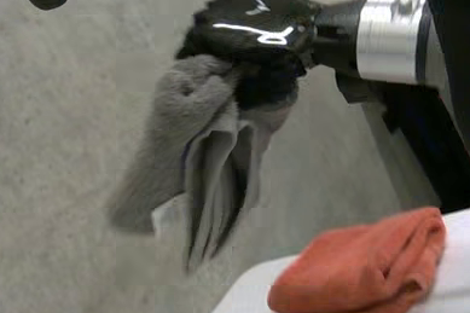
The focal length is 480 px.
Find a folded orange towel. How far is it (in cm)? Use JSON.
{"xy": [364, 276], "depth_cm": 54.7}
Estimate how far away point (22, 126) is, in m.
0.715
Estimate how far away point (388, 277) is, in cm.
54.8
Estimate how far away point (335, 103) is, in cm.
155.5
